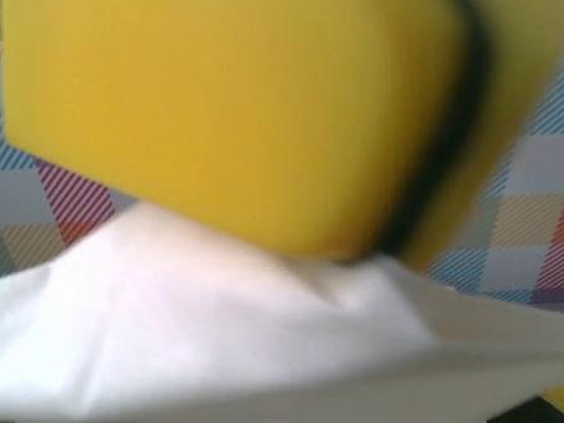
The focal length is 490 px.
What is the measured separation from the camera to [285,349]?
70 mm

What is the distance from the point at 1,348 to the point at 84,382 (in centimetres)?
1.4

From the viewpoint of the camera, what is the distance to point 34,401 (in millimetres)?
65

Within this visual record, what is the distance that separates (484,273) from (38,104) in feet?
2.585

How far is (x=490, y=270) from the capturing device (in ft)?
2.450

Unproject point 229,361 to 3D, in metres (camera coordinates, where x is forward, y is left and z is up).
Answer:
(0.068, 0.007, -0.021)

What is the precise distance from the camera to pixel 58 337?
6.7 cm

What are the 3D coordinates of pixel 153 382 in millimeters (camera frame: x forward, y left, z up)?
(66, 18, -24)

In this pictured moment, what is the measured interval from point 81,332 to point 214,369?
0.020 m

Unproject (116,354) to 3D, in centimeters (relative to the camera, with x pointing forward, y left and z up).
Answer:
(6.6, 2.3, -2.0)

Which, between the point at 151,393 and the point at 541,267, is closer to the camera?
the point at 151,393

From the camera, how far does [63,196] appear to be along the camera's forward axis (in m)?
0.623

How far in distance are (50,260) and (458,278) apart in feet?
1.992

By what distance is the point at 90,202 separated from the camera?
0.631 metres

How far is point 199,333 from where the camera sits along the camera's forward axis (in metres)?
0.068

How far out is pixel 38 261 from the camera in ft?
2.233

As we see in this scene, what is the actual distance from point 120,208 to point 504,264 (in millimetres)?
560

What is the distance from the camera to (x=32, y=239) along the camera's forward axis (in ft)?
2.160

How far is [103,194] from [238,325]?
60.3 cm
